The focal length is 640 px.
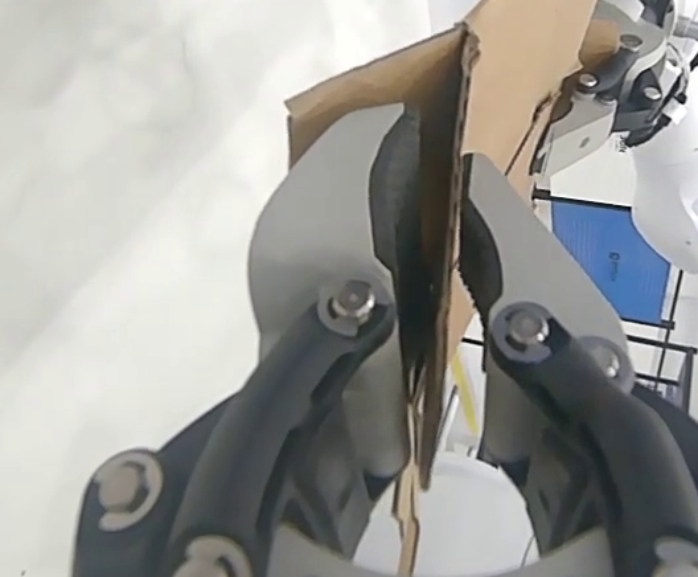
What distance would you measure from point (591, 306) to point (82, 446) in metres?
0.319

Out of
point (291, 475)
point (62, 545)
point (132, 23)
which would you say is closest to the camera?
point (291, 475)

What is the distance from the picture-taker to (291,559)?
7.1 cm

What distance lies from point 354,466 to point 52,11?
25.4cm

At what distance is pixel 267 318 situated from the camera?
0.099 meters

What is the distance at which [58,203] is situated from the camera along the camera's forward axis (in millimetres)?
298

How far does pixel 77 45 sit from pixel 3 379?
0.479 ft

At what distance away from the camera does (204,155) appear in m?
0.380

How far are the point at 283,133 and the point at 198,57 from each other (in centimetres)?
10.7

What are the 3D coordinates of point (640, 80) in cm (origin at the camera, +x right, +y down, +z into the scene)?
(13.2, -9.3, 26.3)

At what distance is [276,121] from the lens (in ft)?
1.450

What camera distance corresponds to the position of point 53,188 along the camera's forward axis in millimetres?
293

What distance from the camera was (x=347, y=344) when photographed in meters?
0.087

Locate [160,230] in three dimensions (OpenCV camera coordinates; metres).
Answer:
(-0.103, -0.032, 0.365)

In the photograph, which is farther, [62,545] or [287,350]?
[62,545]

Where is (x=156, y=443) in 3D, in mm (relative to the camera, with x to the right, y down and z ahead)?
(-110, 88, 408)

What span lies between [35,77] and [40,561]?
9.00 inches

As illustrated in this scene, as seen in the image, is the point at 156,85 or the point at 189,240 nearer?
the point at 156,85

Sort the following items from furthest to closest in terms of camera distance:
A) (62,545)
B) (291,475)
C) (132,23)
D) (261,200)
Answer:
(261,200) → (62,545) → (132,23) → (291,475)

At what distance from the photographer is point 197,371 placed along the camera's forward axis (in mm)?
428

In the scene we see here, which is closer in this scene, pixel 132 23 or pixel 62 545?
pixel 132 23

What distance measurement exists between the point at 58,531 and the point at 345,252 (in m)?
0.314

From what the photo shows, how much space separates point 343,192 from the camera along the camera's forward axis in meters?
0.105
